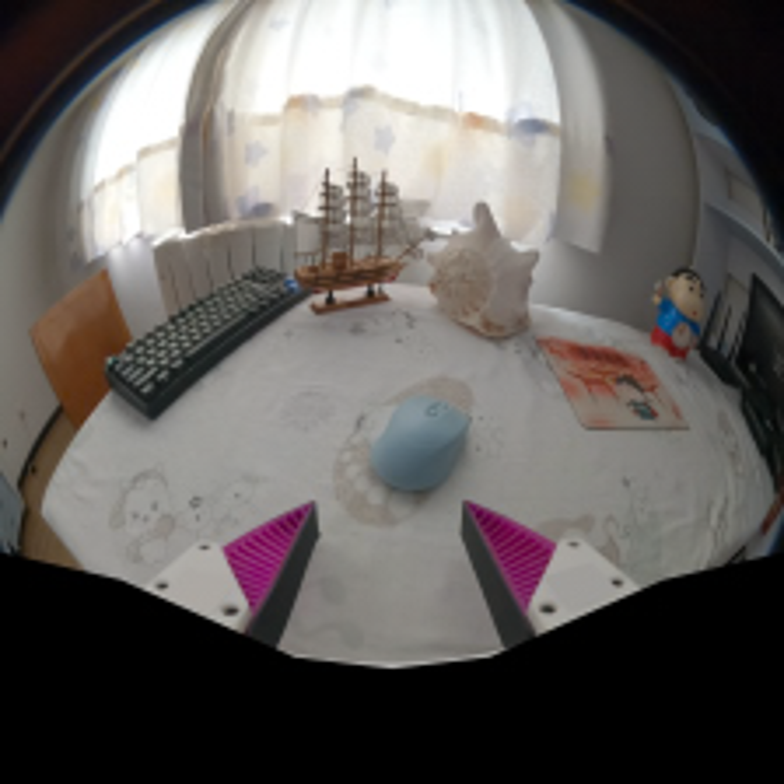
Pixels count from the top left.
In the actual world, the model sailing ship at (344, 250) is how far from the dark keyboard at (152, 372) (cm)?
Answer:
30.7 cm
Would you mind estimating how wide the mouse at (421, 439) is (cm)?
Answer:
6.0 cm
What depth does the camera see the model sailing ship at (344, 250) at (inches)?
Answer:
16.1 in
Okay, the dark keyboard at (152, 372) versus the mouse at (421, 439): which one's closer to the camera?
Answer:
the mouse
